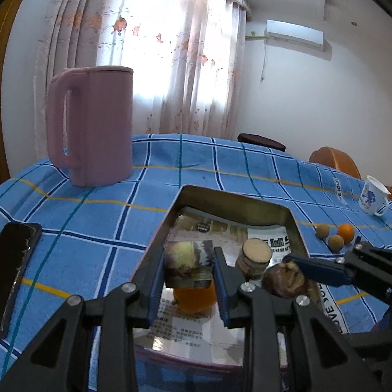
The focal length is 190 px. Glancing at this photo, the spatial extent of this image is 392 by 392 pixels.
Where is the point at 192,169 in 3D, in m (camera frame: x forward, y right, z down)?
(0.397, -0.007, -0.057)

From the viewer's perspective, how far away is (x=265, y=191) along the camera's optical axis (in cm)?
36.6

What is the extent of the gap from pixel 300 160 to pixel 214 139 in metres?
0.246

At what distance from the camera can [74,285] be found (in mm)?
129

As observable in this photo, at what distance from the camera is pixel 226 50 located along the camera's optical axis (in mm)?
1617

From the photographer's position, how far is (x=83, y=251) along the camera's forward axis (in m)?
0.166

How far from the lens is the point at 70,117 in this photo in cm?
23.1

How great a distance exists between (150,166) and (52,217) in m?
0.234

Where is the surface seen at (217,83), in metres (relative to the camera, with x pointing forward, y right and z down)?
(1.821, 0.260, -1.288)

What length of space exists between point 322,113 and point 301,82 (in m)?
0.498

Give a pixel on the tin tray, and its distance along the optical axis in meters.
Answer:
[292, 223], 0.205 meters

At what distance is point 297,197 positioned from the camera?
1.208 ft

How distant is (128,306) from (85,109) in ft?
0.948

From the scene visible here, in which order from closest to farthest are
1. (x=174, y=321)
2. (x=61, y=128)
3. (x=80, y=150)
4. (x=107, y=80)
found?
(x=174, y=321), (x=61, y=128), (x=107, y=80), (x=80, y=150)

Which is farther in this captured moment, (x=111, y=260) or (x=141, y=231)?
(x=141, y=231)

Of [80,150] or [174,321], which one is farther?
[80,150]

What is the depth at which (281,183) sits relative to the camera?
16.13 inches

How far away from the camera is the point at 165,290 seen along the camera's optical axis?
0.483 feet
